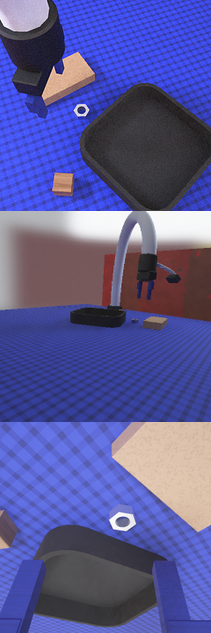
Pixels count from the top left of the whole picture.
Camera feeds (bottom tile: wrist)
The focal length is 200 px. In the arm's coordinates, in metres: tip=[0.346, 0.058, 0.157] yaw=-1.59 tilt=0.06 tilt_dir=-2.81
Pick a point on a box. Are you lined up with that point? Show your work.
Box: at (186, 468)
Where the gripper would land: (102, 483)
Offset right in the picture: about 0.067 m
Offset up in the picture: about 0.029 m
Picture right, in the arm's axes = (cos(yaw), sin(yaw)) = (cos(-1.59), sin(-1.59)) = (-0.019, -1.000)
Picture up, in the arm's axes = (-sin(yaw), cos(yaw)) = (1.000, -0.019)
Move = offset right * picture right + offset up * picture up = 0.067 * (-0.019, -1.000) + 0.029 * (1.000, -0.019) = (0.028, -0.068) m
Goal = tip + move = (0.346, 0.058) + (0.028, -0.068) = (0.374, -0.010) m
Distance to move = sqrt(0.028^2 + (-0.068)^2) = 0.074 m
Lined up (within 0.02 m)? 0.074 >= 0.02, so no
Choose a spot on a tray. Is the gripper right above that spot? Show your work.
Tray: at (94, 580)
Where the gripper would land: (102, 483)
Offset right in the picture: about -0.022 m
Offset up in the picture: about -0.179 m
Picture right, in the arm's axes = (cos(yaw), sin(yaw)) = (cos(-1.59), sin(-1.59)) = (-0.019, -1.000)
Picture up, in the arm's axes = (-sin(yaw), cos(yaw)) = (1.000, -0.019)
Move = offset right * picture right + offset up * picture up = -0.022 * (-0.019, -1.000) + (-0.179) * (1.000, -0.019) = (-0.179, 0.025) m
Goal = tip + move = (0.346, 0.058) + (-0.179, 0.025) = (0.167, 0.083) m
Distance to move = sqrt((-0.179)^2 + 0.025^2) = 0.181 m
Lined up (within 0.02 m)? 0.181 >= 0.02, so no
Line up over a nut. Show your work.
Nut: at (122, 522)
Where the gripper would land: (102, 483)
Offset right in the picture: about 0.020 m
Offset up in the picture: about -0.048 m
Picture right, in the arm's axes = (cos(yaw), sin(yaw)) = (cos(-1.59), sin(-1.59)) = (-0.019, -1.000)
Picture up, in the arm's axes = (-sin(yaw), cos(yaw)) = (1.000, -0.019)
Move = offset right * picture right + offset up * picture up = 0.020 * (-0.019, -1.000) + (-0.048) * (1.000, -0.019) = (-0.048, -0.019) m
Goal = tip + move = (0.346, 0.058) + (-0.048, -0.019) = (0.298, 0.039) m
Distance to move = sqrt((-0.048)^2 + (-0.019)^2) = 0.052 m
Lined up before the move (within 0.02 m)? 0.052 >= 0.02, so no
